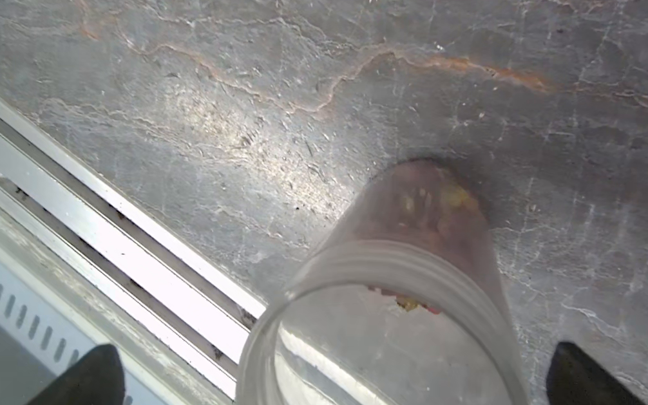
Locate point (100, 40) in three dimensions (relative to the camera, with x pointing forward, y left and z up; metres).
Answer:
(0.237, 0.125, 0.085)

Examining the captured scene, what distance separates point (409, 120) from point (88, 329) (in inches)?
9.07

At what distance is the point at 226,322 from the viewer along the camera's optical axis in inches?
10.21

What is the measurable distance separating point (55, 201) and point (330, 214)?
176 millimetres

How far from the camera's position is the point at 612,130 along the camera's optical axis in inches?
7.02

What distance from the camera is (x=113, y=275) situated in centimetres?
27.7

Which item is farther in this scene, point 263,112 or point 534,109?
point 263,112

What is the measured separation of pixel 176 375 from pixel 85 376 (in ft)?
0.651

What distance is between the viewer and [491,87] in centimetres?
18.7

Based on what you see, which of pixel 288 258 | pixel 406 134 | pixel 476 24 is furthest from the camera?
pixel 288 258

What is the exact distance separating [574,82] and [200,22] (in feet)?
0.595

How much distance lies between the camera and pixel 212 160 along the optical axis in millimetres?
235

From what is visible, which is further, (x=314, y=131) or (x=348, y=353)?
(x=348, y=353)

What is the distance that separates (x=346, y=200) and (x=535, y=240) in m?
0.090

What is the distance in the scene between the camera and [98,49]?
238 mm

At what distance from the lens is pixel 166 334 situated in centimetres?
27.3

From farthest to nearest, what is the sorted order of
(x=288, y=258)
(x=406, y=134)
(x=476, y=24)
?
1. (x=288, y=258)
2. (x=406, y=134)
3. (x=476, y=24)

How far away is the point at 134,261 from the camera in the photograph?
0.267 metres

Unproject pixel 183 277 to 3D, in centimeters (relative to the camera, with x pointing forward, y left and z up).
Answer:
(26.2, 8.1, -3.8)

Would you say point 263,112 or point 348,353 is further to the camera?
point 348,353

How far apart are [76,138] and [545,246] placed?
0.849 ft

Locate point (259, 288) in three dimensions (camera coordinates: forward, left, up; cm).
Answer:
(24.6, 3.5, -4.2)

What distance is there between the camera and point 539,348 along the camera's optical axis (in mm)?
211
